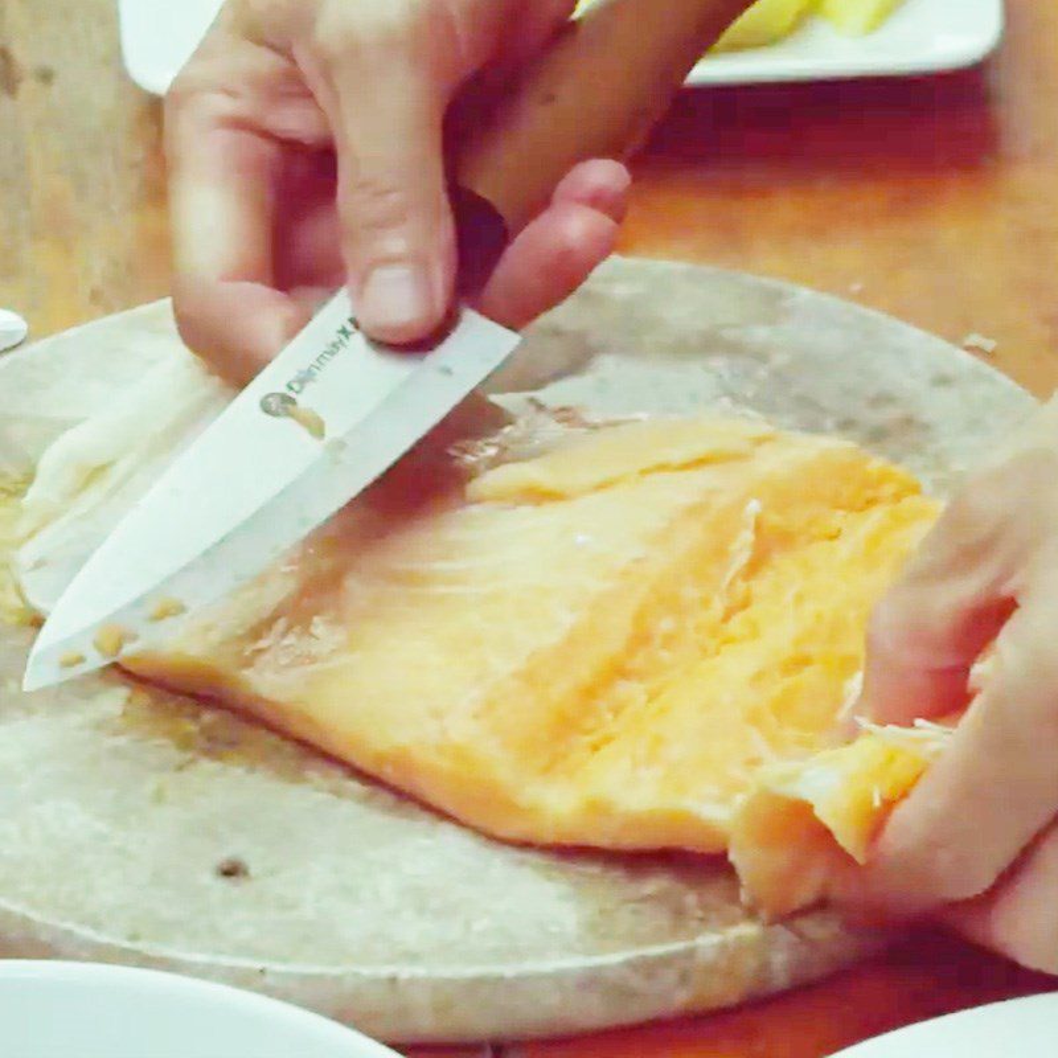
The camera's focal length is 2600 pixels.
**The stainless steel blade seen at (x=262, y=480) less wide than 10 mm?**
No

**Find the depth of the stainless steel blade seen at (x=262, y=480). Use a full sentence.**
The picture puts the stainless steel blade seen at (x=262, y=480) at a depth of 536 mm.

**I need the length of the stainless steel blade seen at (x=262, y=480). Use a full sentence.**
Lengthwise, the stainless steel blade seen at (x=262, y=480) comes in at around 120 mm.

